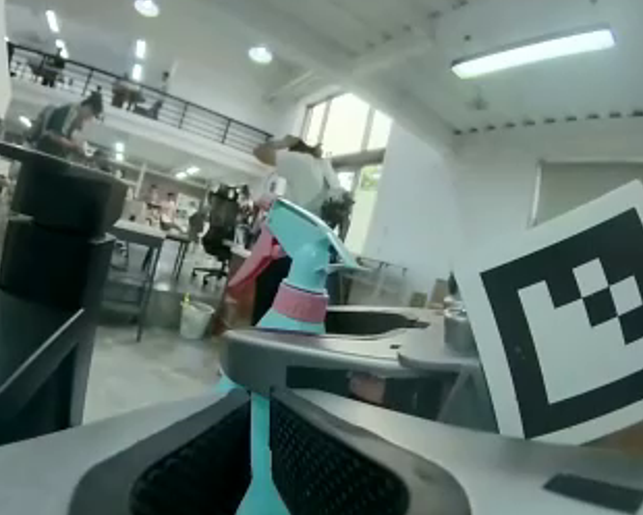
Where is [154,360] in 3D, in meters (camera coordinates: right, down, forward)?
(-1.021, 0.669, 1.748)

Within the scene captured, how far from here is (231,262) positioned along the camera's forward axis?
251.8 cm

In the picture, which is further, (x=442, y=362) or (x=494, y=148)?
(x=494, y=148)

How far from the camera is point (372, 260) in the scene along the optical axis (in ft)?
15.11

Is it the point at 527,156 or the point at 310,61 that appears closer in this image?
the point at 310,61

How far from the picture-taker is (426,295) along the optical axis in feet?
13.41

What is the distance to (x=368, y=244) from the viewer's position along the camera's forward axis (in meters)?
4.86

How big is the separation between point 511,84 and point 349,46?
1.60m

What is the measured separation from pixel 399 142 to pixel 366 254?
176.8cm

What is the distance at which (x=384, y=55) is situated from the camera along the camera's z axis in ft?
8.15

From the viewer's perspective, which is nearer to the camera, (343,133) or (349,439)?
(349,439)

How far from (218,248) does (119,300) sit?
1254 millimetres

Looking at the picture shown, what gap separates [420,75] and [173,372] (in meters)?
3.40

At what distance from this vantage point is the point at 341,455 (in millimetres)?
76

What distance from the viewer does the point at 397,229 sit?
452.2 cm

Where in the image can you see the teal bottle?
(291, 275)

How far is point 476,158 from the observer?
3.77 meters

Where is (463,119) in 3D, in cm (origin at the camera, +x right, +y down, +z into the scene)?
(179.1, -164.4, 361.1)
